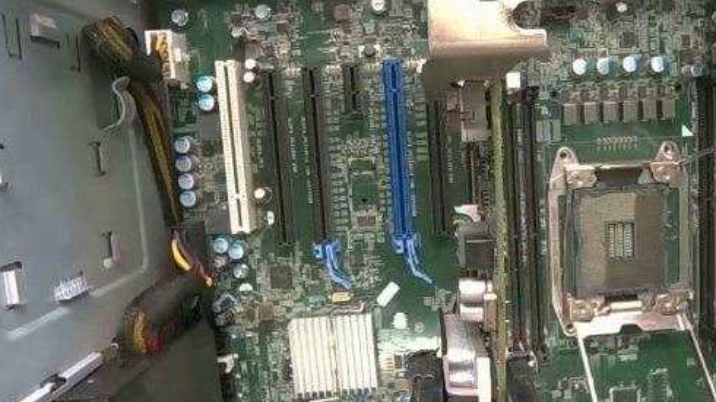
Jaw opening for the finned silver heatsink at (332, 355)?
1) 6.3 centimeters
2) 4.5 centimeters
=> 2)
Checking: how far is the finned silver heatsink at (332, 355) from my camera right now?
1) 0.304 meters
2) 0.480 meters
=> 1)
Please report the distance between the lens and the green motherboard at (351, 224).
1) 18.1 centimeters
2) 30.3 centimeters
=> 2)
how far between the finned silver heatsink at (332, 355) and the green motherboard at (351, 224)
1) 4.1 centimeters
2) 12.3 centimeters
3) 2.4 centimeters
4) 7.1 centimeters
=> 4)
